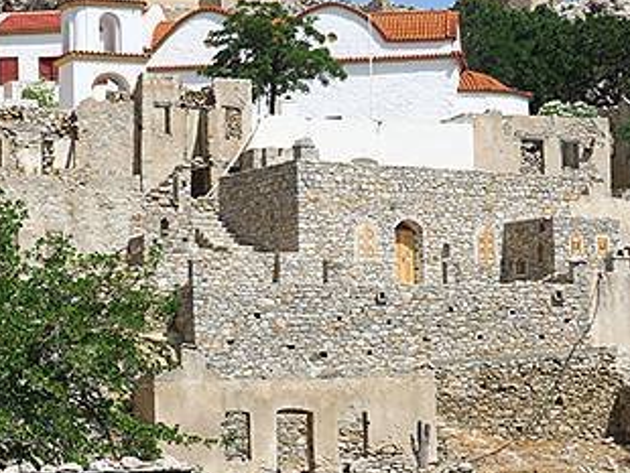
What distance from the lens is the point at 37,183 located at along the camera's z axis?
4103 centimetres

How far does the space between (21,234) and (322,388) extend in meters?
9.86

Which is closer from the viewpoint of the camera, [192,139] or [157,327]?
[157,327]

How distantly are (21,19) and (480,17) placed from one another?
19495 mm

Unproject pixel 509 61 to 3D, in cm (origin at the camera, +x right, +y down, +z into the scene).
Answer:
(653, -588, 7187)

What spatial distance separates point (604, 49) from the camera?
72.0 meters

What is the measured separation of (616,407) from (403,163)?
13.1 m

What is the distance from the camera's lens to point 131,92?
179 feet

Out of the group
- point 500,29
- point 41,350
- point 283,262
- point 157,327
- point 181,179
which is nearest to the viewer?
point 41,350

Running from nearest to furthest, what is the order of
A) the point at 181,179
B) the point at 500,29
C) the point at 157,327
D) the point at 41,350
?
the point at 41,350, the point at 157,327, the point at 181,179, the point at 500,29

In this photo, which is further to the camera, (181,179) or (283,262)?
(181,179)

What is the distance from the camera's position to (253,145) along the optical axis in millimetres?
48930

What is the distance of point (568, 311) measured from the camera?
1525 inches

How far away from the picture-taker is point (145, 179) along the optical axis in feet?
154

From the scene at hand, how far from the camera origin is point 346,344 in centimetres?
3604

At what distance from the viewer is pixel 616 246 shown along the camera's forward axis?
43444 mm

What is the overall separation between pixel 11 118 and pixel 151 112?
10.3ft

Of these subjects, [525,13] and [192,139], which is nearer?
[192,139]

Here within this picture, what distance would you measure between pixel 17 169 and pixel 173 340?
11757 millimetres

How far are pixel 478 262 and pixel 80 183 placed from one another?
26.9 feet

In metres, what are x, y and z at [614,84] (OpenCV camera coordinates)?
(10.07, -5.12, 71.90)

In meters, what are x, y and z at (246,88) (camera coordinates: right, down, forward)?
(-1.60, -3.48, 50.04)

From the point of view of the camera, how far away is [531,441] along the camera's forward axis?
36.2m
